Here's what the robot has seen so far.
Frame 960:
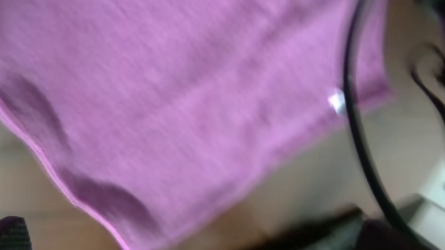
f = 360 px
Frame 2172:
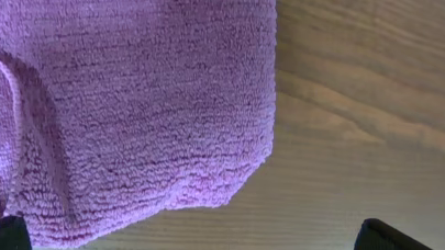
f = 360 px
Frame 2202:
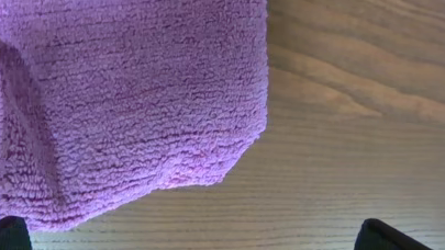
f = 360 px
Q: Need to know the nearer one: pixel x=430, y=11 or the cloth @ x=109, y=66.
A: The cloth @ x=109, y=66.
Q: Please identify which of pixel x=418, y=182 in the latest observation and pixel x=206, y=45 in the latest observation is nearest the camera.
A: Pixel x=206, y=45 in the latest observation.
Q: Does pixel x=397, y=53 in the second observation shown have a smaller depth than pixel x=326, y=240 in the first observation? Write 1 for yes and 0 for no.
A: 1
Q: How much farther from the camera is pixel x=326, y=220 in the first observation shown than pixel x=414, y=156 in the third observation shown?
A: 23.0 cm.
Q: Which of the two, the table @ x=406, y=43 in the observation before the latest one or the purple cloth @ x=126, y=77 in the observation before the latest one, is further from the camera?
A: The table.
